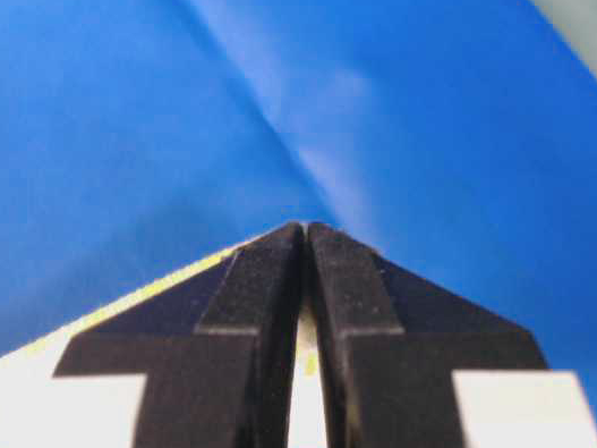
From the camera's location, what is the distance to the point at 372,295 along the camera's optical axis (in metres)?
0.103

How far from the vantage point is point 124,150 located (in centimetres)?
31.3

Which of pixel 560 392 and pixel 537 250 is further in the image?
pixel 537 250

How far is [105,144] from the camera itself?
31.5 cm

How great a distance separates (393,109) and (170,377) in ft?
0.797

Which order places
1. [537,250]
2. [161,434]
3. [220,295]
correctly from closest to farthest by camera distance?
[161,434]
[220,295]
[537,250]

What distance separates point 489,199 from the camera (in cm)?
28.9

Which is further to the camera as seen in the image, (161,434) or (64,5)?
(64,5)

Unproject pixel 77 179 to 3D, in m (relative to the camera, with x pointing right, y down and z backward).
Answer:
(-0.093, -0.019, -0.311)

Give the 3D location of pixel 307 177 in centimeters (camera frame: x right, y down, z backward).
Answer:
(0.4, -1.9, -30.1)

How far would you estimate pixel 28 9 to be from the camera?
343mm

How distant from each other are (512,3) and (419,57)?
0.159 feet

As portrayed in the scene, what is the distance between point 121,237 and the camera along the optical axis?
300 millimetres

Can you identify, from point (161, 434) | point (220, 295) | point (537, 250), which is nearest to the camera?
point (161, 434)

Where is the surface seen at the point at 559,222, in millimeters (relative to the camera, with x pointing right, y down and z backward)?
(101, 0, -283)

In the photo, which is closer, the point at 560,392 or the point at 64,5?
the point at 560,392

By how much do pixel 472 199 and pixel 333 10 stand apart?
0.106 metres

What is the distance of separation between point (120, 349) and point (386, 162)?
0.742 feet

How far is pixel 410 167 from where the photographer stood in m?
0.297

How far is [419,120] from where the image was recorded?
0.304 metres

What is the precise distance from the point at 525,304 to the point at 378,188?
72 millimetres

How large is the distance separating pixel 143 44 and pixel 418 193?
0.461 ft

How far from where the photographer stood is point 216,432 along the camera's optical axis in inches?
2.75
